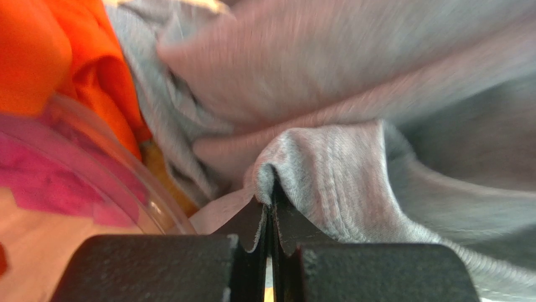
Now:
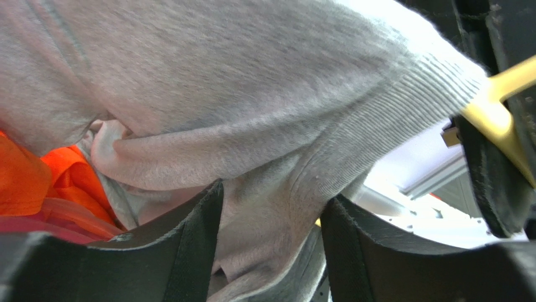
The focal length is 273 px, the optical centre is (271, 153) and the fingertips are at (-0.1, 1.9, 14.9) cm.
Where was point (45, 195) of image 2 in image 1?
[54, 86]
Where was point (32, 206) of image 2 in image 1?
[27, 100]
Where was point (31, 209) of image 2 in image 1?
[25, 103]
